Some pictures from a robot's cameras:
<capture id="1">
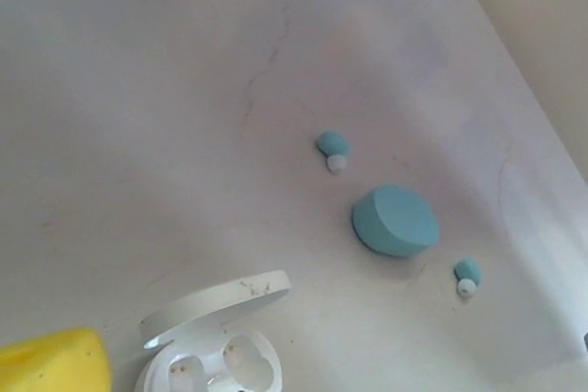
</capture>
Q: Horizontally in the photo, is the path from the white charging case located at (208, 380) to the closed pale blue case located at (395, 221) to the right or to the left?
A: right
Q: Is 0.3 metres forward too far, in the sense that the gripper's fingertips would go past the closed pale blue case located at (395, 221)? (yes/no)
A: yes
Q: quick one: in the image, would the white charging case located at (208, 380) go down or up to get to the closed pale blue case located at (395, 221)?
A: up
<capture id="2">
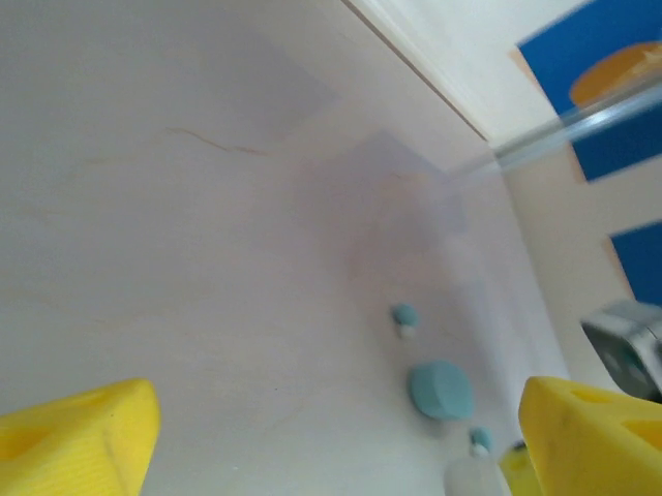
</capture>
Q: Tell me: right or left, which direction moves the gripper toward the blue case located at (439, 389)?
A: right
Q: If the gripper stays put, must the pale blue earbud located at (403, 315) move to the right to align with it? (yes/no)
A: no
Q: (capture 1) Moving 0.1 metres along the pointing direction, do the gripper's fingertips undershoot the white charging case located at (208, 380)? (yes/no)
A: no
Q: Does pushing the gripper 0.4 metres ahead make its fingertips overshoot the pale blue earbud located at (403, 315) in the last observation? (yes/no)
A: yes
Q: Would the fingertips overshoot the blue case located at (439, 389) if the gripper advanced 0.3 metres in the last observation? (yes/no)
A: yes
